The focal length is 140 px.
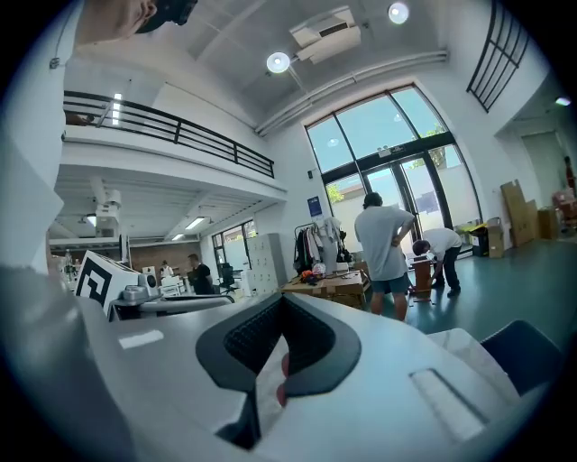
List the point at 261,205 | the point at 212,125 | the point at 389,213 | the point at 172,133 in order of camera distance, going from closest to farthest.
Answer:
1. the point at 389,213
2. the point at 172,133
3. the point at 212,125
4. the point at 261,205

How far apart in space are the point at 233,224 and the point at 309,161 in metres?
3.459

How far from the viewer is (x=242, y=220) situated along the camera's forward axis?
4.780m

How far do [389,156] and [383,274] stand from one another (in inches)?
109.20

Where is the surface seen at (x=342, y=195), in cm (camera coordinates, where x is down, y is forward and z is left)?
(-77.3, 312.6, -135.1)

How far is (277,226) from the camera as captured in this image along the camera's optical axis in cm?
382.9

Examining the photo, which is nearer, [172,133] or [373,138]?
[172,133]

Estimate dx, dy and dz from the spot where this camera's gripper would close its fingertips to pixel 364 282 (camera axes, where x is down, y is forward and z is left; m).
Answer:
(0.762, 1.654, -1.154)

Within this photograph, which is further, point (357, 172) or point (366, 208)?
point (357, 172)

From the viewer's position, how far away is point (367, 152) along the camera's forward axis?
2.710m

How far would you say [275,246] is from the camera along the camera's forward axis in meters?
3.570

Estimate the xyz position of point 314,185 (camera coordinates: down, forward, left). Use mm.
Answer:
(-1023, 3223, -681)

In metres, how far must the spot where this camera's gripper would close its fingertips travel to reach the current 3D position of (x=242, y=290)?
4.696

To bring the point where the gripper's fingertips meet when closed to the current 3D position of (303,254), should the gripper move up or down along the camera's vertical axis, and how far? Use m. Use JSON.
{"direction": "down", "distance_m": 0.515}

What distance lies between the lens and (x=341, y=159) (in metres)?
3.075

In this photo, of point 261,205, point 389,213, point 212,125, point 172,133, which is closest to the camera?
point 389,213

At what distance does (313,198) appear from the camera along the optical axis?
10.610ft

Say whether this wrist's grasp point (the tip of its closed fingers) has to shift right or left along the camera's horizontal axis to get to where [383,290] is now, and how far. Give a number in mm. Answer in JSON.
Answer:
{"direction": "right", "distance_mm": 1012}

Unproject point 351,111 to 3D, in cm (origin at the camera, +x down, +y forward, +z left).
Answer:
(-312.5, 282.1, -174.8)

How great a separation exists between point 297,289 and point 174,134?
329.8 centimetres

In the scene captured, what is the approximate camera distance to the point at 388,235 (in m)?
1.082

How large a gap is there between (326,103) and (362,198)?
9.235 ft

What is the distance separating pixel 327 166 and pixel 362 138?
3.734 ft

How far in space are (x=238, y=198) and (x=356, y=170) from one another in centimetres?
303.4

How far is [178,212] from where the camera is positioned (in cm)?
311.5

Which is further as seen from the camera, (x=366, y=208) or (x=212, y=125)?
(x=212, y=125)

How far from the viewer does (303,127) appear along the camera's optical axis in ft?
11.112
